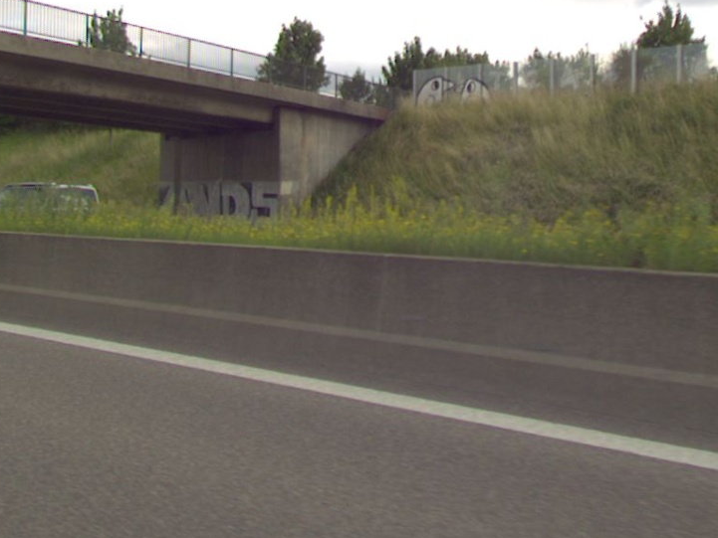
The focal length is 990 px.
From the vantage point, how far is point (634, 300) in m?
6.42

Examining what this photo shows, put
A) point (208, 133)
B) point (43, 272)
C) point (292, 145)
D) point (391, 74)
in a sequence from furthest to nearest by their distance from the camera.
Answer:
point (391, 74) → point (208, 133) → point (292, 145) → point (43, 272)

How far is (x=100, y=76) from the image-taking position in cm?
3425

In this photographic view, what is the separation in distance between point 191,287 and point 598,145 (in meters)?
29.8

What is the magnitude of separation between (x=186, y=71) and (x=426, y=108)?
14003 millimetres

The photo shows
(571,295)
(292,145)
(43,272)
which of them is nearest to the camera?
(571,295)

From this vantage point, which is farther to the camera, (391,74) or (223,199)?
(391,74)

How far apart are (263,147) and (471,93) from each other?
9.91m

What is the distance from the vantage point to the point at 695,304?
6.16 metres

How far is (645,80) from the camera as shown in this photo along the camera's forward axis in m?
40.5

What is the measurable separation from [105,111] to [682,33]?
4806 centimetres

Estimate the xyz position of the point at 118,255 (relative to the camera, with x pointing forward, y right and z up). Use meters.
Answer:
(10.40, -2.49, 0.15)

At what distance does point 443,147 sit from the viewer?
41762 millimetres

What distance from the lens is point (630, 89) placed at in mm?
39938

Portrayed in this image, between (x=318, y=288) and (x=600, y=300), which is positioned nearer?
(x=600, y=300)

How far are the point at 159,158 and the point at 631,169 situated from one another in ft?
107

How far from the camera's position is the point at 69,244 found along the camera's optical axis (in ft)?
36.3

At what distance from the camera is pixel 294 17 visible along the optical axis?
2801 inches

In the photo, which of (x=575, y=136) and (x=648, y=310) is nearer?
(x=648, y=310)

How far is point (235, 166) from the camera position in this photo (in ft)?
146

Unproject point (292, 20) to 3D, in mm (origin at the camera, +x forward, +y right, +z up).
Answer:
(71167, -4831, 17648)

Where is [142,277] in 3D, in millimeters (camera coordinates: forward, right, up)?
(10017, -2150, -72)

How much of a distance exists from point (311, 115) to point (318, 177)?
277cm
